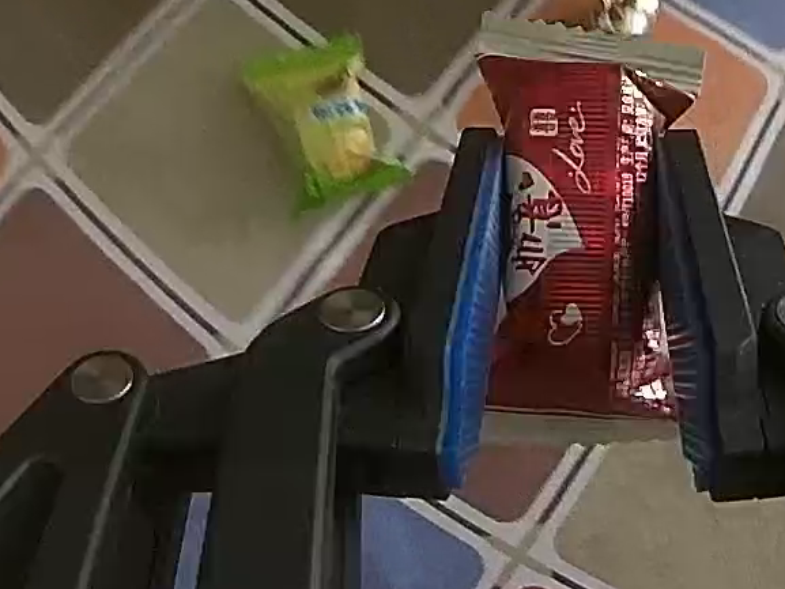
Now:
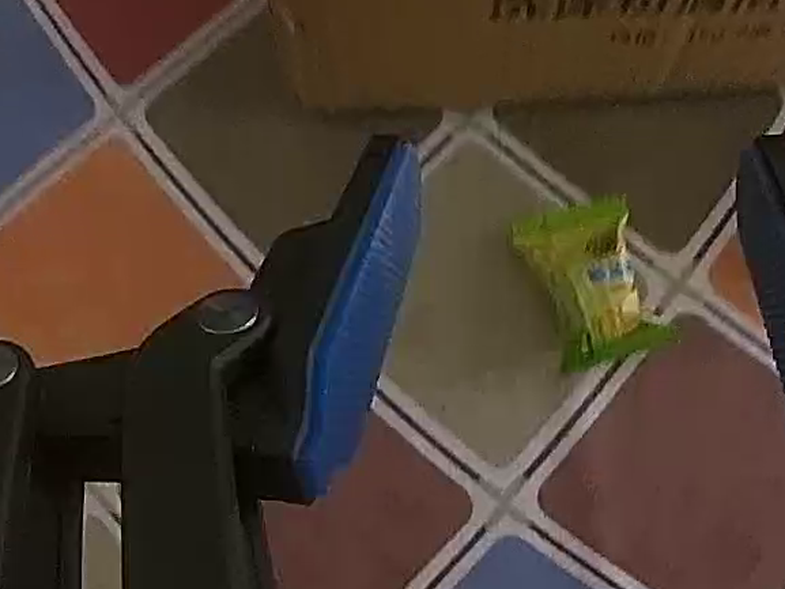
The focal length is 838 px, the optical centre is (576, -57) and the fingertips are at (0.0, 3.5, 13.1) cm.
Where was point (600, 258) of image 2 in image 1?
[326, 96]
